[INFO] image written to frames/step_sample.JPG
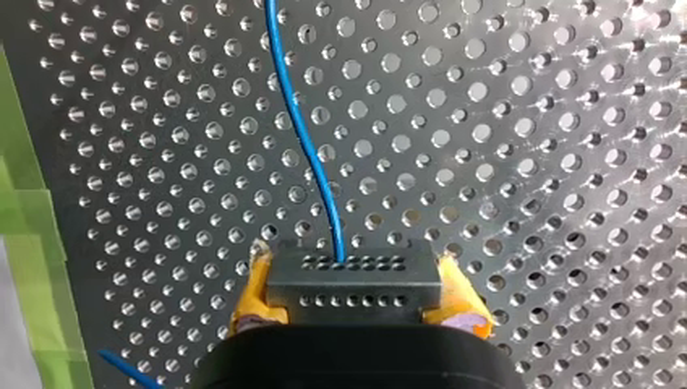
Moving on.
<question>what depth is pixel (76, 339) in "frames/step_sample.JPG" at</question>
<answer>31.8 centimeters</answer>
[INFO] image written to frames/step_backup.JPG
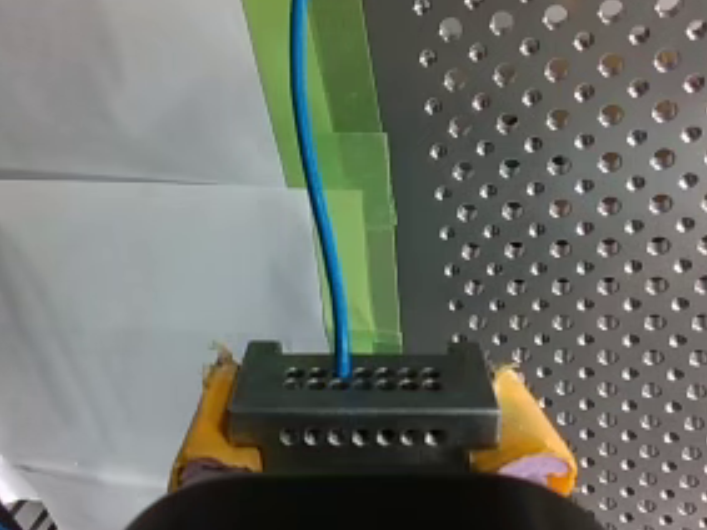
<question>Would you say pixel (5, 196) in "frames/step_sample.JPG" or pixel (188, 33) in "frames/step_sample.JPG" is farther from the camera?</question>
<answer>pixel (5, 196) in "frames/step_sample.JPG"</answer>
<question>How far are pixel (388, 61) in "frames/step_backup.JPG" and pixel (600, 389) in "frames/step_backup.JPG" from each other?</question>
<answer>19.1 centimeters</answer>
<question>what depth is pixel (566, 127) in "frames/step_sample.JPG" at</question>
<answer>23.8 centimeters</answer>
